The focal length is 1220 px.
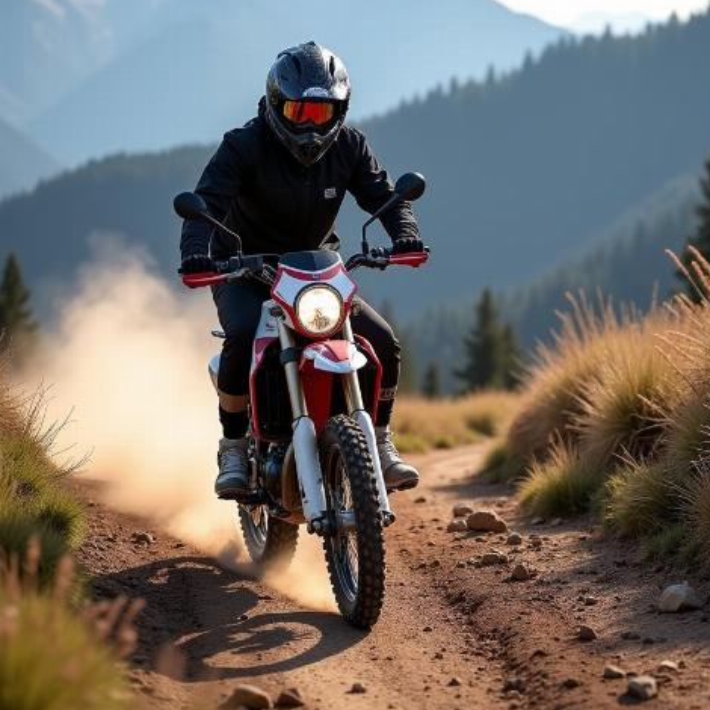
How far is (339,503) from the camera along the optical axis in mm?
6338

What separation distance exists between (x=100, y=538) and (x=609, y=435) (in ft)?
13.5

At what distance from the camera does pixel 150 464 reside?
465 inches

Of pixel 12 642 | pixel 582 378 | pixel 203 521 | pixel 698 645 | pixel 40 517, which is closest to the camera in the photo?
pixel 12 642

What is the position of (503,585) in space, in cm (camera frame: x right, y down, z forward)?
(87, 134, 713)

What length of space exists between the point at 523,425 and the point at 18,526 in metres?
7.89

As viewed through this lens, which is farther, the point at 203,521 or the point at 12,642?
the point at 203,521

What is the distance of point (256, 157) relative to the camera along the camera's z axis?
7.19m

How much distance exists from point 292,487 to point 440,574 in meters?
1.43

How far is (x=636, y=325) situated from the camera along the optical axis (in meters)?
11.9

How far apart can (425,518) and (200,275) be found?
159 inches

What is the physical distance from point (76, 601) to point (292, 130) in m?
2.94

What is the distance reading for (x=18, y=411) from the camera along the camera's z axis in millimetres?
8476

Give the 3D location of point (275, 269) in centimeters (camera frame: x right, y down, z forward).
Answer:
(-44, -47, 674)

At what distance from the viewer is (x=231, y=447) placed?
24.0 feet

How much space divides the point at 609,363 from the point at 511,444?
85.4 inches

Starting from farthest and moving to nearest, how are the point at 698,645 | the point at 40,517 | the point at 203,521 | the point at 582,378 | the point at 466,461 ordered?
the point at 466,461 > the point at 582,378 > the point at 203,521 > the point at 40,517 > the point at 698,645

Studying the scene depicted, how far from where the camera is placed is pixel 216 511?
981 centimetres

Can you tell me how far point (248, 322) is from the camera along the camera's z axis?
696 centimetres

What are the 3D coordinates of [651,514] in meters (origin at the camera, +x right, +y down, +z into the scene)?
(1.90, 1.02, 7.79)

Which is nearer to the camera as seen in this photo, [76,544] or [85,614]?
[85,614]

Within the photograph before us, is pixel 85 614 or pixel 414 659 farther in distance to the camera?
pixel 414 659

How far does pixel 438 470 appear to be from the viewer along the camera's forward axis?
1506cm
